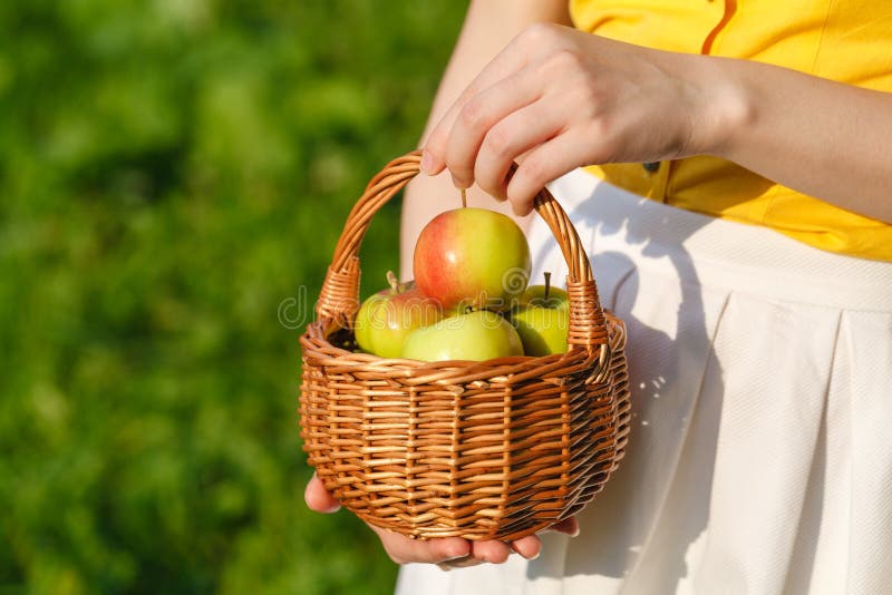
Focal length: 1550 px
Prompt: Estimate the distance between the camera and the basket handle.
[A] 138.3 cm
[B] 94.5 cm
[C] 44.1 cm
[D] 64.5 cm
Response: [B]

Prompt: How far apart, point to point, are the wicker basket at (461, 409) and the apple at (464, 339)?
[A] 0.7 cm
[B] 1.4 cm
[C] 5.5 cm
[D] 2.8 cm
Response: [C]

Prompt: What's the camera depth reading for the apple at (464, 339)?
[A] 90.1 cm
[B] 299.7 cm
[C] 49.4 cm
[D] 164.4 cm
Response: [A]

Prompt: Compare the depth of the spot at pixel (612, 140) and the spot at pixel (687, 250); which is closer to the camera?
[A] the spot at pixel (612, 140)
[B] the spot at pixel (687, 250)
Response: [A]

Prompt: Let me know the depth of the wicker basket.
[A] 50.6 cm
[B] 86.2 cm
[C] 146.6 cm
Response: [B]

